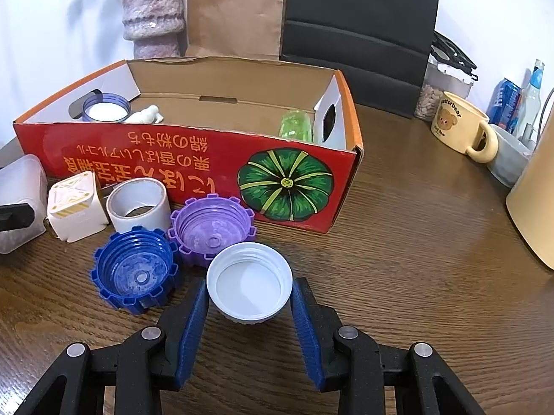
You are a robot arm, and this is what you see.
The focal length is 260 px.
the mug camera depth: 29 cm
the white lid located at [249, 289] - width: 4 cm
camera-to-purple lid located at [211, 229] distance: 16 cm
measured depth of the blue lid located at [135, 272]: 15 cm
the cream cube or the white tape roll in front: the cream cube
